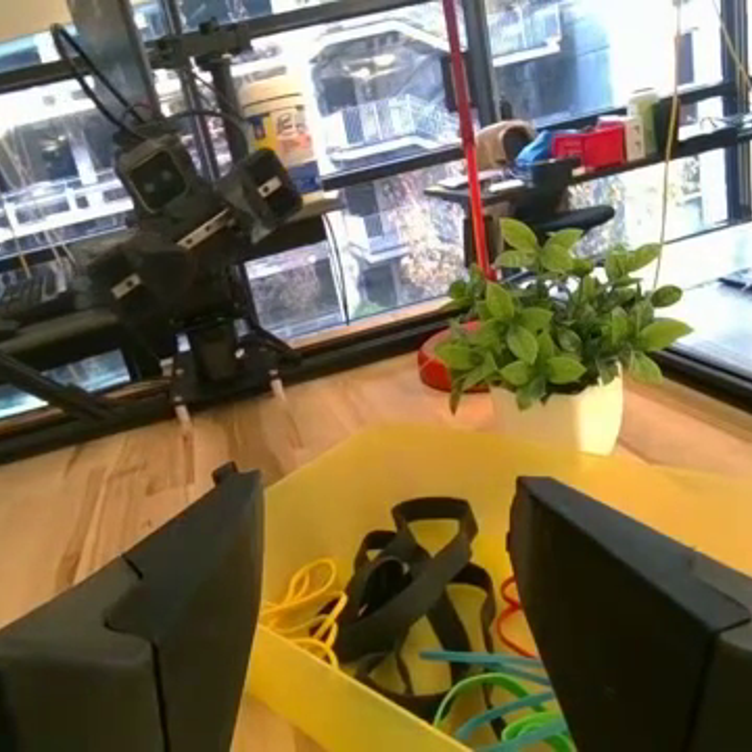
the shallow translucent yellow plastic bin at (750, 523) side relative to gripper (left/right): Right
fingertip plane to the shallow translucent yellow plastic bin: 0.18 meters
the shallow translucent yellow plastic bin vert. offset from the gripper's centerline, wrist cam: Down: 0.12 meters
